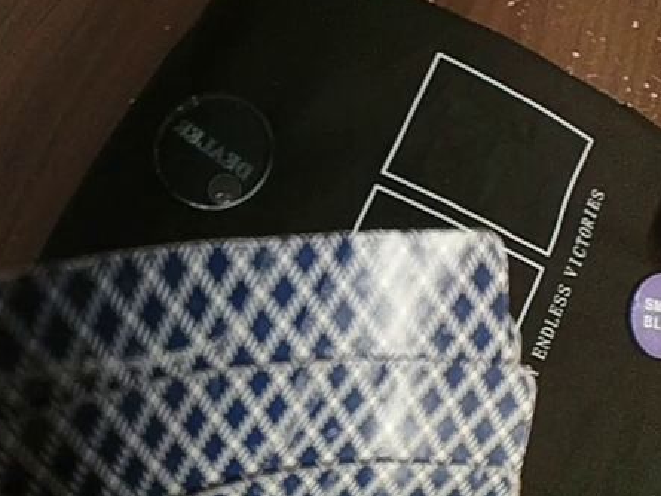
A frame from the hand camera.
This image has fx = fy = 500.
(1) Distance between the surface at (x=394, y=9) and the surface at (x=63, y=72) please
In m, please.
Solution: ~0.198 m.
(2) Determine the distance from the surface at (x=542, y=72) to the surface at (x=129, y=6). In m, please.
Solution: ~0.245 m.
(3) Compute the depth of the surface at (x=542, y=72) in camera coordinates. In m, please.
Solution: ~0.240 m.
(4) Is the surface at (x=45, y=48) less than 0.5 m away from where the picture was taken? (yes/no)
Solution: Yes.
